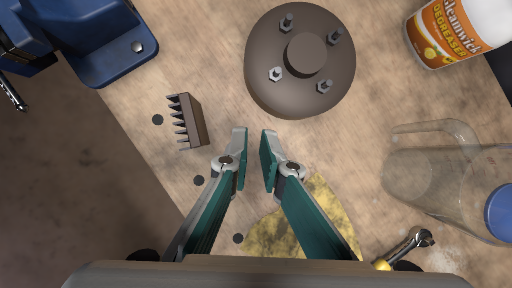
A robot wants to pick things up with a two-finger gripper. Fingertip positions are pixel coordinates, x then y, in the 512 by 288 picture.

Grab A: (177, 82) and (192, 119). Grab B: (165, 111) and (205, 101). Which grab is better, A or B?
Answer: B

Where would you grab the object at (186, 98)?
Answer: [[171, 126], [208, 119]]

